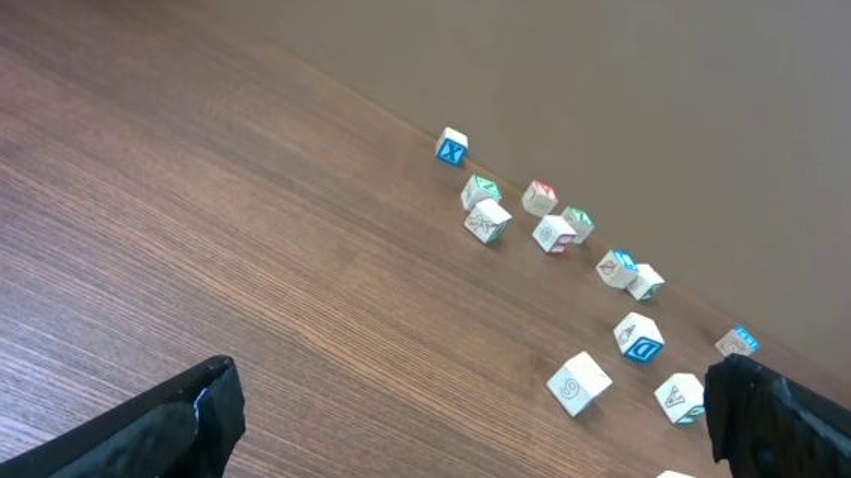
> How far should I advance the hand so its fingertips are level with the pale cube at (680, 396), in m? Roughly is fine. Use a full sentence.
Looking down the gripper's axis, the fingertips are behind the pale cube at (680, 396) by 0.23 m.
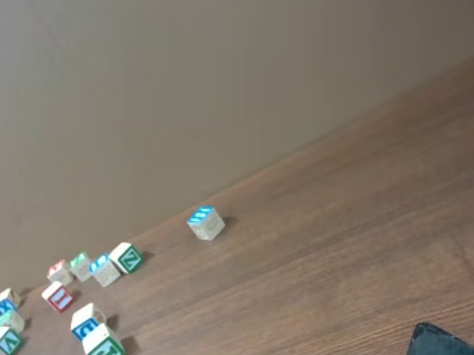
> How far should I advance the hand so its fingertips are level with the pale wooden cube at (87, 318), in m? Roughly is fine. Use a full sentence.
Looking down the gripper's axis, the fingertips are behind the pale wooden cube at (87, 318) by 0.31 m.
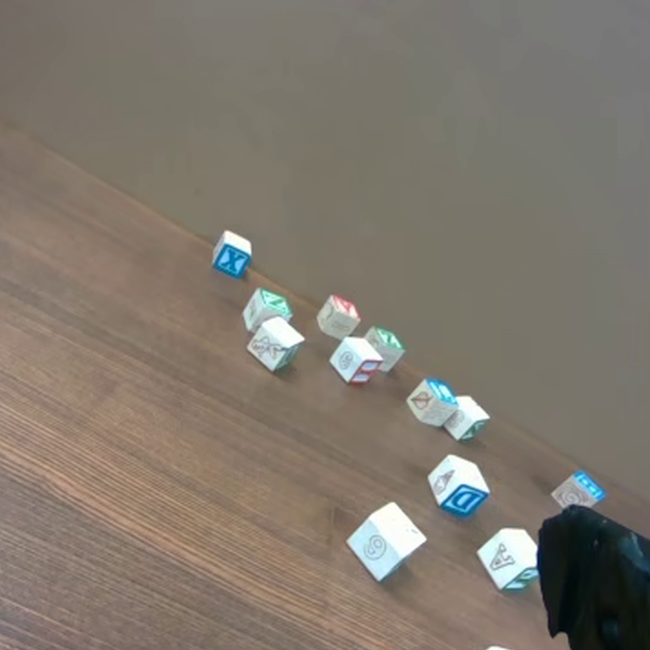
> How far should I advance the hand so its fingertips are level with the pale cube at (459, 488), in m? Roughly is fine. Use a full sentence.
Looking down the gripper's axis, the fingertips are behind the pale cube at (459, 488) by 0.28 m.
